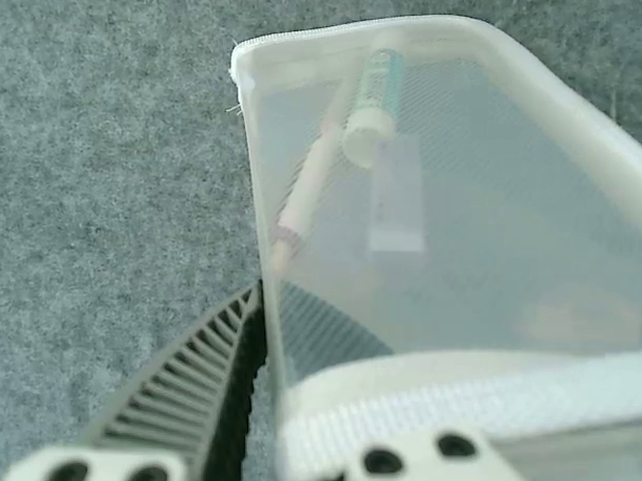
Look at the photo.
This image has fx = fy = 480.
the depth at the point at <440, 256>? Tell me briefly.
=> Maybe 6.7 inches.
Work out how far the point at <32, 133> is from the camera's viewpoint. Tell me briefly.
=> Around 8.8 inches.
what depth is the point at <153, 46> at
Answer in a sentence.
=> That's 8.8 inches.
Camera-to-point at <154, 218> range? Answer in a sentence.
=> The camera is 9.0 inches from the point at <154, 218>.
